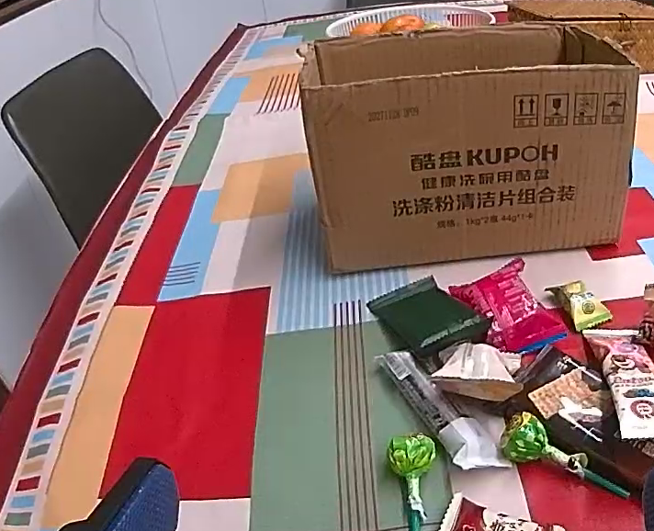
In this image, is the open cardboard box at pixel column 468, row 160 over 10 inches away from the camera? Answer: yep
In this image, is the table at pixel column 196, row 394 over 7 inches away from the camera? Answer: yep
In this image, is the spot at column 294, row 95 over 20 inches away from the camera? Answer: yep
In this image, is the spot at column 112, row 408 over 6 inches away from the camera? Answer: yep
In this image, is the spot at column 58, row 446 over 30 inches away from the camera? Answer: nope
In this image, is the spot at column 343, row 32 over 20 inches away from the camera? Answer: yep
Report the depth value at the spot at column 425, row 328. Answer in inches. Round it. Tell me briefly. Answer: Along the camera's viewing axis, the spot at column 425, row 328 is 14 inches out.
